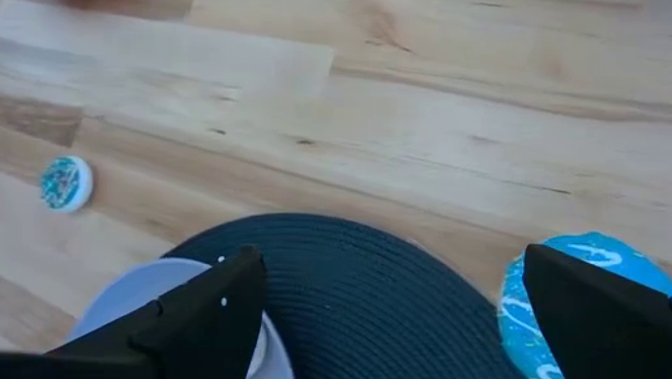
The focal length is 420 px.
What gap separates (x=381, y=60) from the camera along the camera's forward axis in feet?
0.949

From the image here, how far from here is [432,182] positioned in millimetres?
263

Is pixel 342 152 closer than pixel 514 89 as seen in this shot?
No

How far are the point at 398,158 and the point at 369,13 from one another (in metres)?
0.109

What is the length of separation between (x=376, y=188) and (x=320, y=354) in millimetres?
111

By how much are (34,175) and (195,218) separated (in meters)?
0.194

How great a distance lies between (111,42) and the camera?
15.53 inches

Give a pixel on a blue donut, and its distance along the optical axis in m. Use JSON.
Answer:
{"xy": [521, 324], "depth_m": 0.203}

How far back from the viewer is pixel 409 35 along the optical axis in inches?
11.20

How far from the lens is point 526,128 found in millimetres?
247

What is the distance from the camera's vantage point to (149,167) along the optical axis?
0.353 metres

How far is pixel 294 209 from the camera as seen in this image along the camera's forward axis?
0.971 feet

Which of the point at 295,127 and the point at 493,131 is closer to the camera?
the point at 493,131

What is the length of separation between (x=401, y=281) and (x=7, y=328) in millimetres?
362

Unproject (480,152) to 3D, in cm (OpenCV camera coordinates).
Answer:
(8.9, -2.3, 25.5)

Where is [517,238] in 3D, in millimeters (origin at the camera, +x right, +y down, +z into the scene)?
(105, 28, 239)

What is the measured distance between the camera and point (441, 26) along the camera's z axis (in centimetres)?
27.7

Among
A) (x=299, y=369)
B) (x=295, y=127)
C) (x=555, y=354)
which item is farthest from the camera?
(x=295, y=127)
